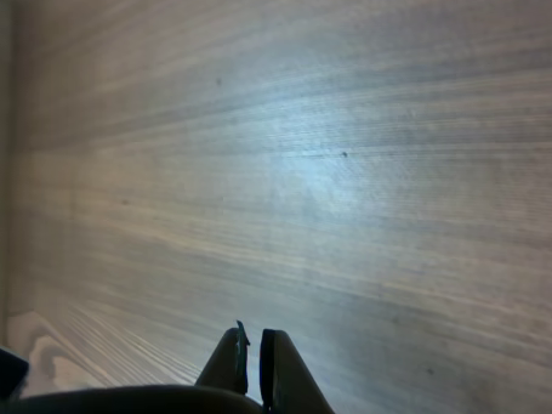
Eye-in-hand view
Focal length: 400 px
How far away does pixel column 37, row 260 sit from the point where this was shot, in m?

around 0.639 metres

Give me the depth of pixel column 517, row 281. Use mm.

around 239 millimetres

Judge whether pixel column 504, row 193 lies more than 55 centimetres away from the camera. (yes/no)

no

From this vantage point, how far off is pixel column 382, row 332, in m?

around 0.289 metres

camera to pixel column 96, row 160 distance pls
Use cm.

around 52.3 centimetres

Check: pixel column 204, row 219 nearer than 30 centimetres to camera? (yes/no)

no

